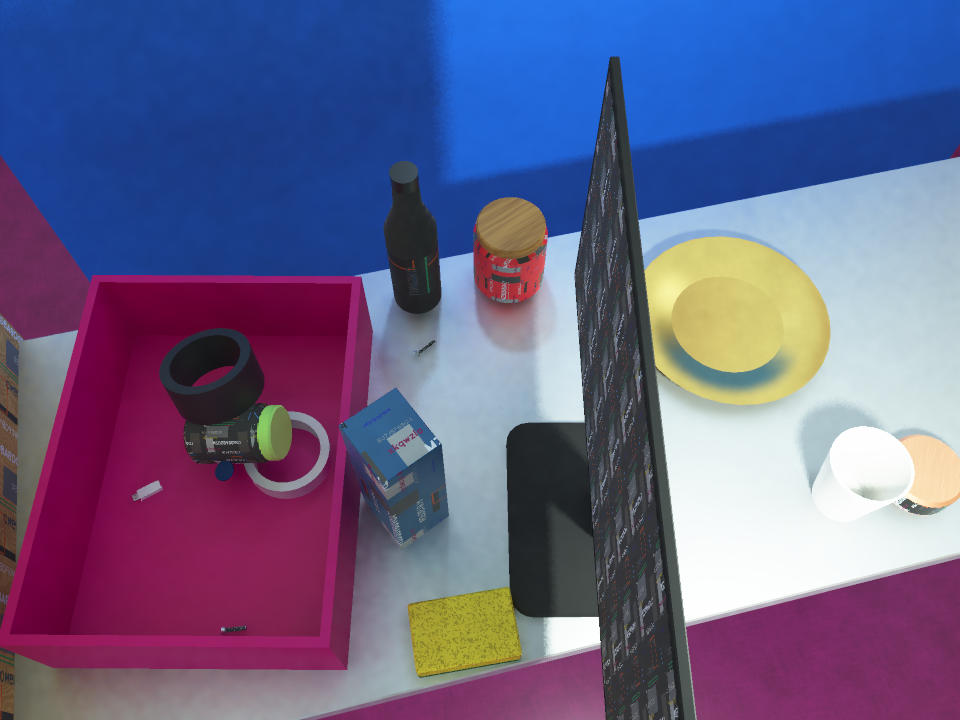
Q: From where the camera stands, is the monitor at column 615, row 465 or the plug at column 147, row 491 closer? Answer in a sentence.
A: In the depth comparison of the monitor at column 615, row 465 and the plug at column 147, row 491, the closer one is the monitor.
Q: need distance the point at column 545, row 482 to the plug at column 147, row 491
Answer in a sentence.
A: The estimated distance from the plug at column 147, row 491 to the point at column 545, row 482 is 17.4 in.
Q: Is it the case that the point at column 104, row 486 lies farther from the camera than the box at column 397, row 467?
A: Yes
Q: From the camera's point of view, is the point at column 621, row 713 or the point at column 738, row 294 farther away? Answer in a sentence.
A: Of the point at column 738, row 294 and the point at column 621, row 713, the more distant from the viewpoint is the point at column 738, row 294.
